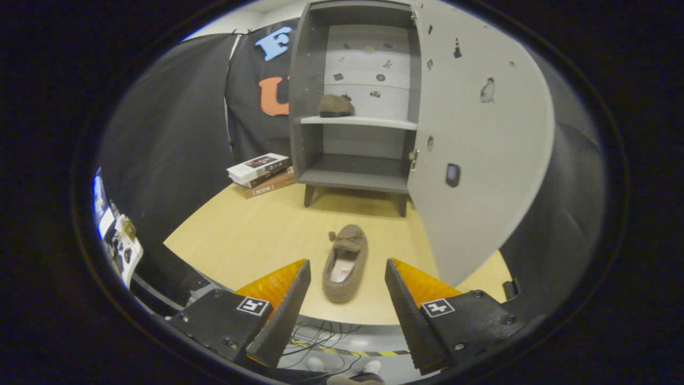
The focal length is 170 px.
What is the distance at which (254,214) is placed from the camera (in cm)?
57.8

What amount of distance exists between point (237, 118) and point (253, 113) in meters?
0.141

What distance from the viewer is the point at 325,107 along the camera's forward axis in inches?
17.76

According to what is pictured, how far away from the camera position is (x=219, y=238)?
426mm

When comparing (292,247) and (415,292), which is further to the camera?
(292,247)

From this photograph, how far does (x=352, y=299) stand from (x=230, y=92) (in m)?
1.417

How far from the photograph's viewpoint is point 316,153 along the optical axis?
0.719 m

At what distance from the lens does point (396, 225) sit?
21.74 inches

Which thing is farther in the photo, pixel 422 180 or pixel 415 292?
pixel 422 180

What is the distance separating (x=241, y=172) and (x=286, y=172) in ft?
0.730

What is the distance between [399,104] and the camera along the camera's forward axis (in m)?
0.592

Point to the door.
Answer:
(481, 133)

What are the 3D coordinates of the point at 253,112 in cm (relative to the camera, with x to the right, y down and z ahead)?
(-60.2, -60.3, 85.7)

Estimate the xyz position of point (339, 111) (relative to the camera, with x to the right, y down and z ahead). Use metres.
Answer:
(-0.024, -0.287, 0.465)

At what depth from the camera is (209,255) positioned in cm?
34.8

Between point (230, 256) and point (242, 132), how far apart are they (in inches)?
37.28

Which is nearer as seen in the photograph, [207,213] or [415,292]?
[415,292]

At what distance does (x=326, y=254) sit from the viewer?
0.426 metres
